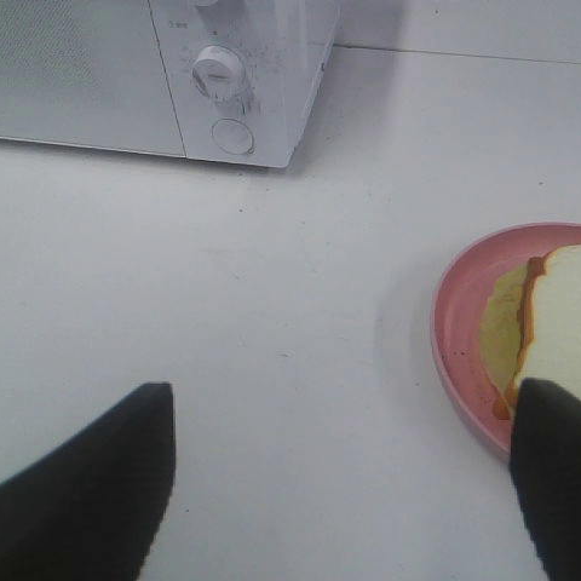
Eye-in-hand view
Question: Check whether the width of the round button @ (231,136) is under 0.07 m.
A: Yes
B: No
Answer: A

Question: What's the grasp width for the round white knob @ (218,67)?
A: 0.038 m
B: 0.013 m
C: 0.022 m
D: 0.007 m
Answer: A

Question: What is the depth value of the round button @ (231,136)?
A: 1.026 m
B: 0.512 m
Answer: B

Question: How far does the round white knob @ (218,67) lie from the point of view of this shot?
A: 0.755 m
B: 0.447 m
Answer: B

